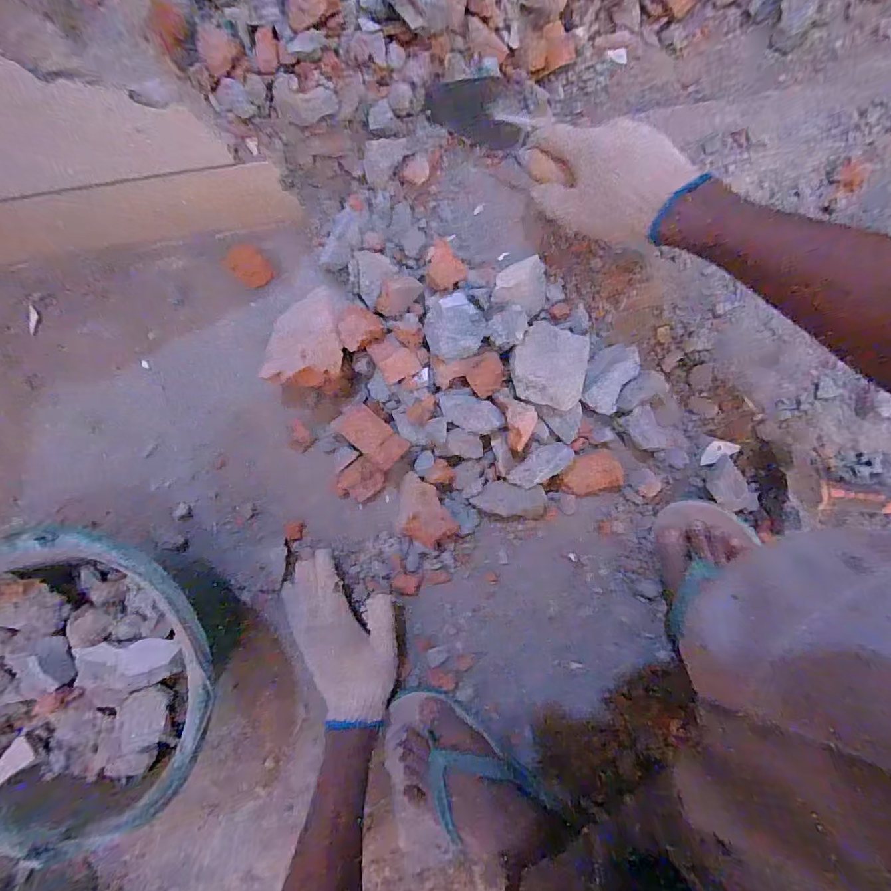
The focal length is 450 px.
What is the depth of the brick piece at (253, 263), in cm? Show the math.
Edge pixels: (234, 246), (267, 285)
Real span: about 6.3 cm
Span in the image = sqrt((267 - 234)^2 + (285 - 246)^2) = 51 px
Distance from the camera = focal length * real span / span in the image = 450 * 6.3 / 51 = 55.6 cm
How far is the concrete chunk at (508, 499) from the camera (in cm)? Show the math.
Edge pixels: (470, 499), (546, 510)
Real span: about 8.9 cm
Span in the image = sqrt((546 - 470)^2 + (510 - 499)^2) = 77 px
Distance from the camera = focal length * real span / span in the image = 450 * 8.9 / 77 = 52.0 cm
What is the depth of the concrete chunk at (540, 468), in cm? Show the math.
Edge pixels: (520, 487), (563, 443)
Real span: about 6.9 cm
Span in the image = sqrt((563 - 520)^2 + (487 - 443)^2) = 62 px
Distance from the camera = focal length * real span / span in the image = 450 * 6.9 / 62 = 50.1 cm
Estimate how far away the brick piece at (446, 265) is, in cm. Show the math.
Edge pixels: (443, 238), (443, 291)
Real span: about 5.7 cm
Span in the image = 291 - 238 = 53 px
Distance from the camera = focal length * real span / span in the image = 450 * 5.7 / 53 = 48.4 cm
